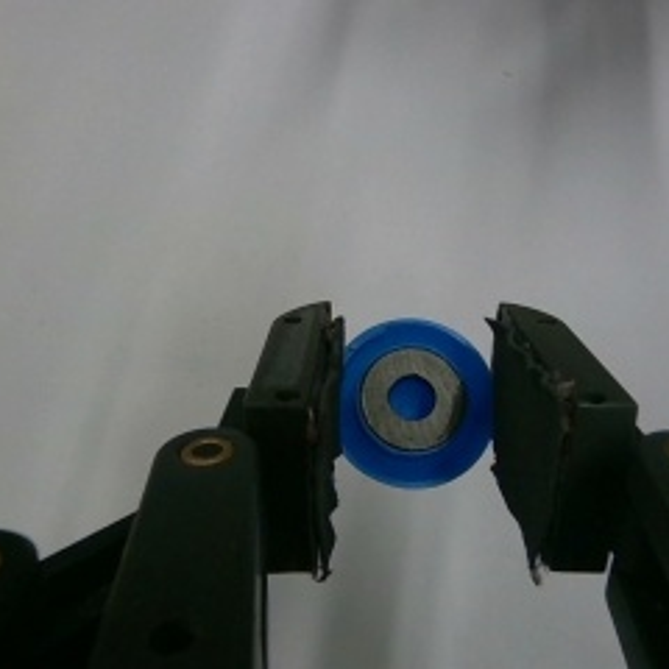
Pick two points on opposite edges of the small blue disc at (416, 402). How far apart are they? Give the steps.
Physical size ≈ 2.4 cm
Opposite edges: (416, 321), (416, 486)
Size in the image = 486 − 321 = 165 px
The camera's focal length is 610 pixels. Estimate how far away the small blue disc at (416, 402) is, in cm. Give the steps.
Distance = focal length × physical size / size in the image = 610 × 2.4 / 165 = 8.9 cm
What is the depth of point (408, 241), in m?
0.196
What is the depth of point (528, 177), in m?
0.204
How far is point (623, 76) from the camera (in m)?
0.220
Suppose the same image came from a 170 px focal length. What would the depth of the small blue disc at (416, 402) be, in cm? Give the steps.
Distance = focal length × physical size / size in the image = 170 × 2.4 / 165 = 2.5 cm
